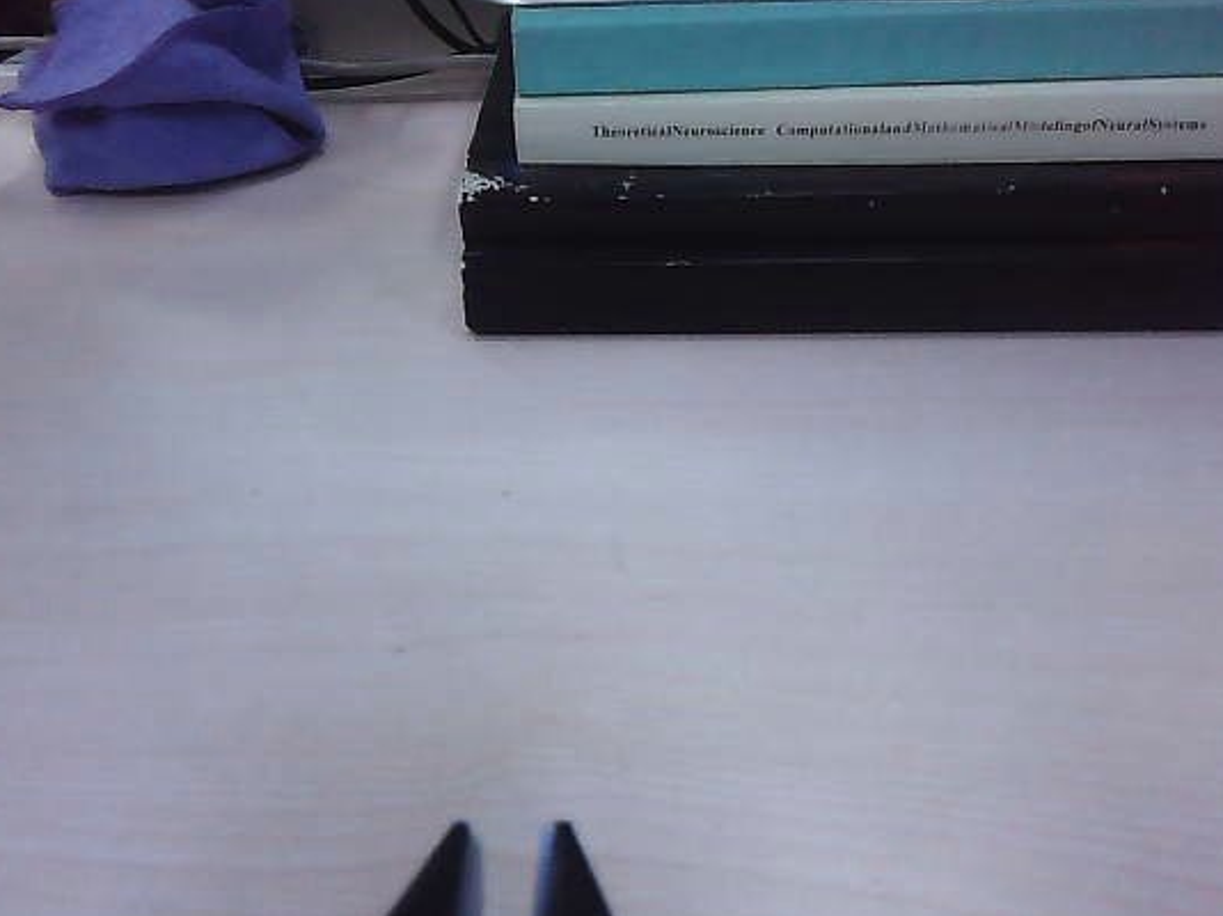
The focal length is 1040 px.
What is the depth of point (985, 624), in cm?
26.1
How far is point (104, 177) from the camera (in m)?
0.455
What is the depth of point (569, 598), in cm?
27.1
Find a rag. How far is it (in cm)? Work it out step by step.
Pixel: (170, 65)
Endpoints: (22, 110), (291, 33)
Apparent size = √((291 − 22)² + (110 − 33)²) = 280 px
Physical size ≈ 12.1 cm
Distance = focal length × physical size ÷ apparent size = 1040 × 12.1 ÷ 280 = 44.9 cm
